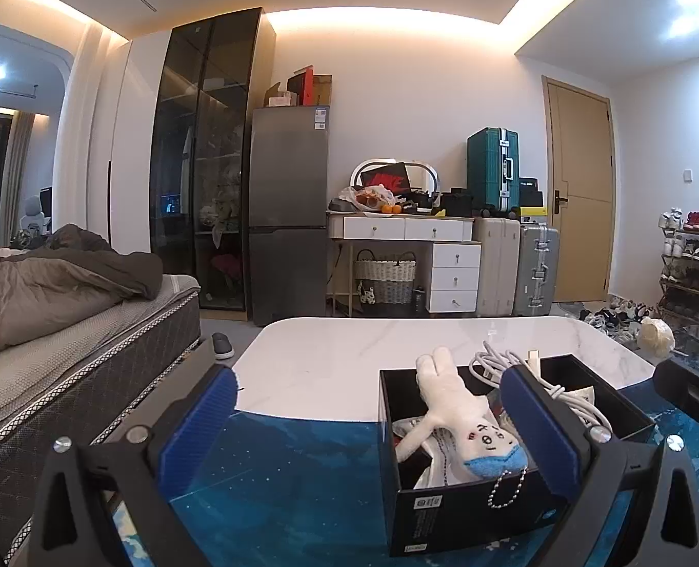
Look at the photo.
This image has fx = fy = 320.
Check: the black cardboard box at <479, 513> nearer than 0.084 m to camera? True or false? False
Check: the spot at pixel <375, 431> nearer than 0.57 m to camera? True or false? True
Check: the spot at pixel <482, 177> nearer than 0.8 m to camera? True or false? False
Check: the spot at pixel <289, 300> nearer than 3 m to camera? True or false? True
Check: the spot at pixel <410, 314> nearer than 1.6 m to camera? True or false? False
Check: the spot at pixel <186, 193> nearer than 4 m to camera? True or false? True
